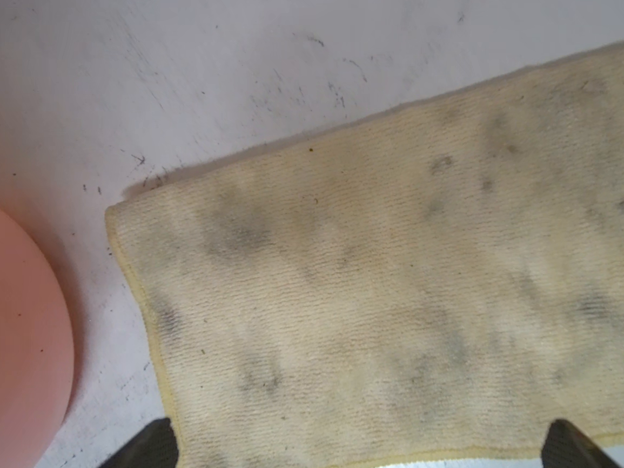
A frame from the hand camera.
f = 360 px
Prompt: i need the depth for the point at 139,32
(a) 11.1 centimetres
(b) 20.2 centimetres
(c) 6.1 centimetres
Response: (b)

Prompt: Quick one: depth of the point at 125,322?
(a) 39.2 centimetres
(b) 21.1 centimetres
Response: (b)

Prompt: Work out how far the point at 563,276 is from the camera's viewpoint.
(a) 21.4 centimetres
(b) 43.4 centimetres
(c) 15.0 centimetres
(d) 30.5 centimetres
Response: (c)

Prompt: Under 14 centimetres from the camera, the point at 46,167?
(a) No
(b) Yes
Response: (a)

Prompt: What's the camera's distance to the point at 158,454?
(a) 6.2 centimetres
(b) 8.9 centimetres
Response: (b)

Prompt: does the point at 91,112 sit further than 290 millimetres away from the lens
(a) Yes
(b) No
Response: (b)

